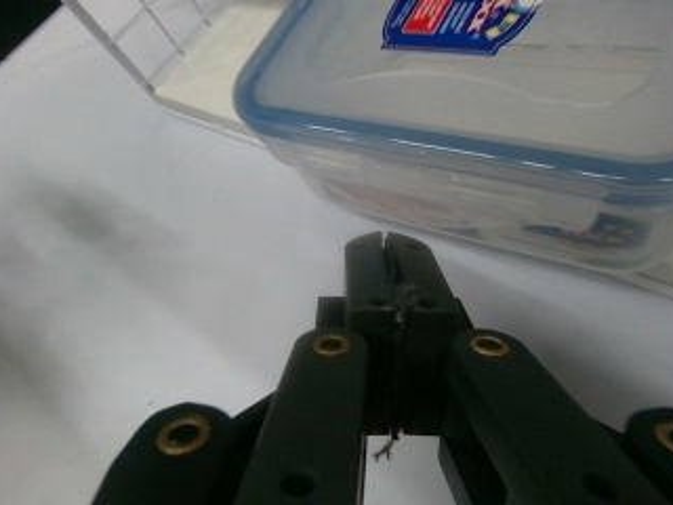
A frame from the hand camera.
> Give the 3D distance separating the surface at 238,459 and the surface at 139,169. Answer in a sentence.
I'd say 8.6 in.
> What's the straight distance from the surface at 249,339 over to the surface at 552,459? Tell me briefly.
5.1 in or so.
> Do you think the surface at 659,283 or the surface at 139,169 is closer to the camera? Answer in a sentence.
The surface at 659,283 is nearer.
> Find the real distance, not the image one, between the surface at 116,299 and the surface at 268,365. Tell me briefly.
About 3.4 in, straight-line.
